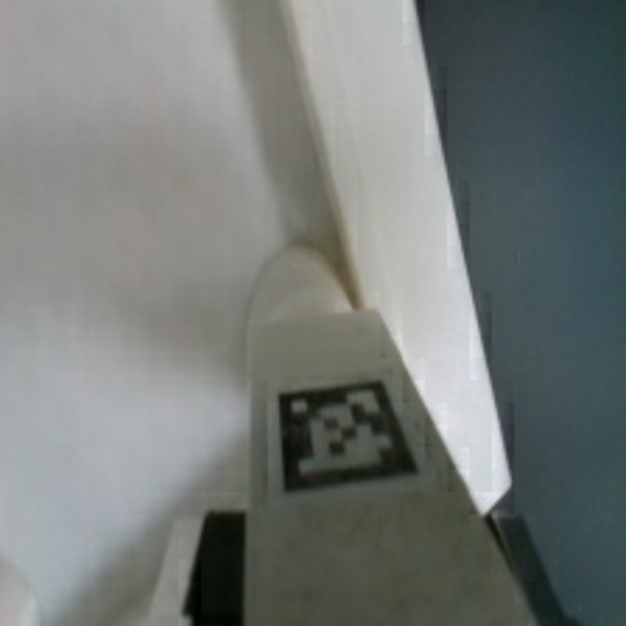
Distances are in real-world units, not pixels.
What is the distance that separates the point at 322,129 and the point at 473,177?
0.206 ft

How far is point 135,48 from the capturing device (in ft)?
0.38

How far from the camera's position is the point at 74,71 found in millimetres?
116

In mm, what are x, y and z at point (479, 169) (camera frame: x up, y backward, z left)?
(25, -143, -52)

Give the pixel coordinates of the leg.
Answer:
(345, 420)

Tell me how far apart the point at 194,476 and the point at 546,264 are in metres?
0.12

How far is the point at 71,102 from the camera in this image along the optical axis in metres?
0.12

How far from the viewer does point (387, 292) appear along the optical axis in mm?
113

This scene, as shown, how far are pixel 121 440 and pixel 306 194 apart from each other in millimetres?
69

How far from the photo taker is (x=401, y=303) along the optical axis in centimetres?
11.4

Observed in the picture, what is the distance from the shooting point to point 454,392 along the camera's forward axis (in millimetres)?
121

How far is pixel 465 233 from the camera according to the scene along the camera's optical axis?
0.14 m

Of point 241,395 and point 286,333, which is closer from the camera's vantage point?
point 286,333

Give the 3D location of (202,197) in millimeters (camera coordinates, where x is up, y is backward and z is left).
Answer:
(18, -125, 33)

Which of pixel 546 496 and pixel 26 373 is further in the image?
pixel 546 496

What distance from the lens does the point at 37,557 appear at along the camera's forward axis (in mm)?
136

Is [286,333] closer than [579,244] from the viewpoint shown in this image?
Yes
